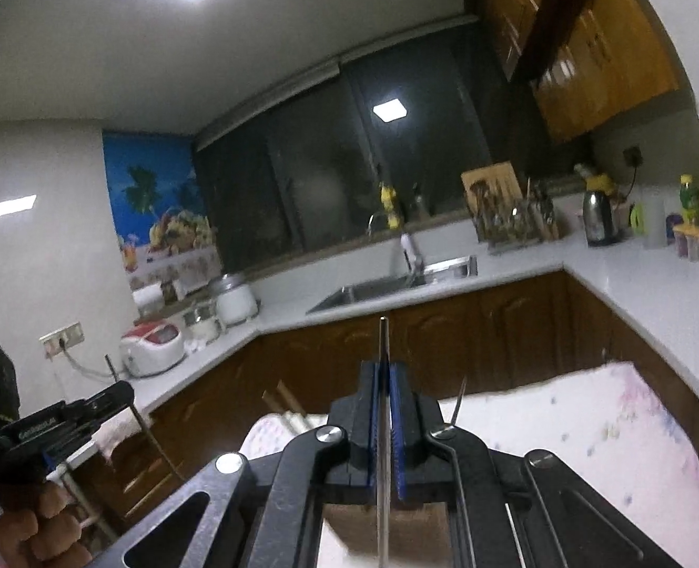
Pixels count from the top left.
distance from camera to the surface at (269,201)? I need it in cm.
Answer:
It's roughly 225.0 cm from the lens.
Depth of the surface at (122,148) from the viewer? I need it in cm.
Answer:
Estimated at 165.6 cm.
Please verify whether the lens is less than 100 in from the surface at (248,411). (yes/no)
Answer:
yes
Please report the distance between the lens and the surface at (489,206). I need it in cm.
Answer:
The surface at (489,206) sits about 144.2 cm away.
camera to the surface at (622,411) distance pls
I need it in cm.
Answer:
Its depth is about 33.5 cm.
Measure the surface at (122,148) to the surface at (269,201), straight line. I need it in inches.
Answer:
The distance is about 46.7 in.
